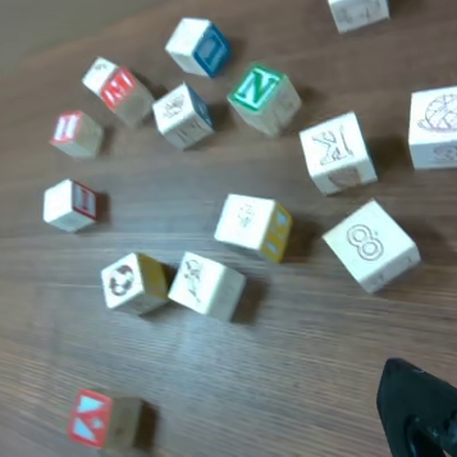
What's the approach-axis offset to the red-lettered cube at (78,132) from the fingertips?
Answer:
28.6 centimeters.
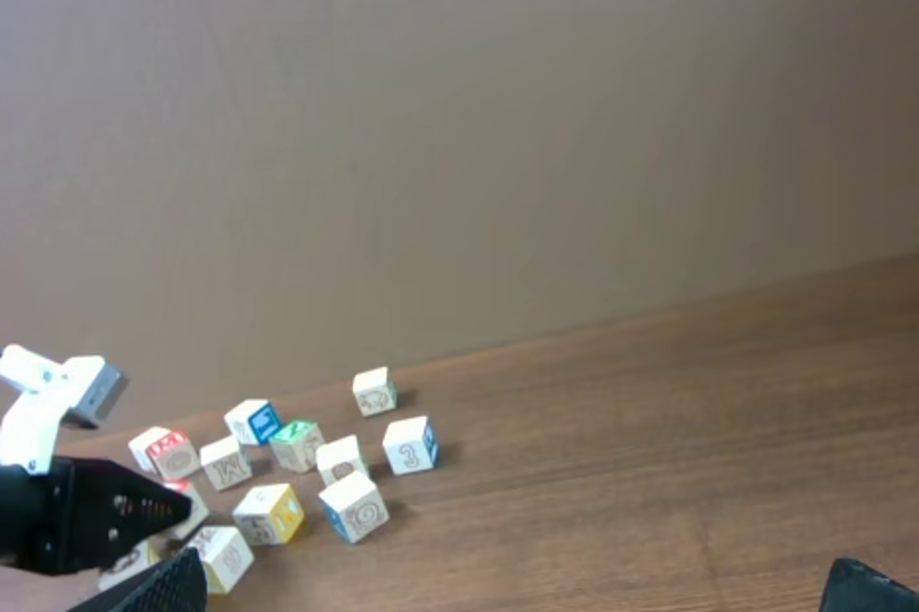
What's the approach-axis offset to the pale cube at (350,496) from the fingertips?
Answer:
26.0 centimeters.
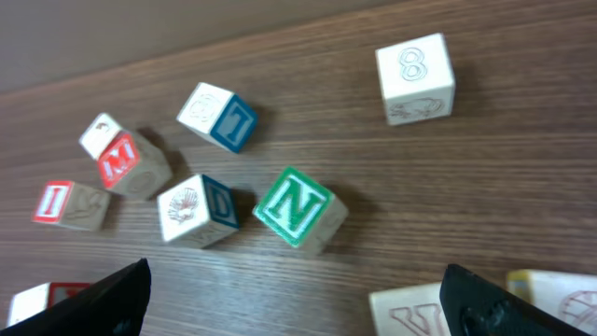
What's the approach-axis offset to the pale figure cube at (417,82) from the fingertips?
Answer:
6.9 centimeters.
